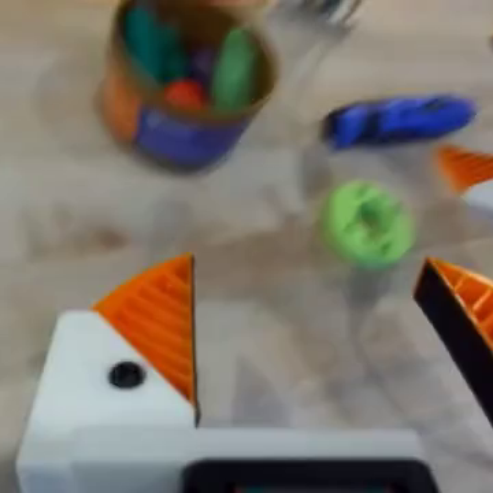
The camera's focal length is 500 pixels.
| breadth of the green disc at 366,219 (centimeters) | 9.0 |
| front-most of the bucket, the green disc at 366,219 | bucket |
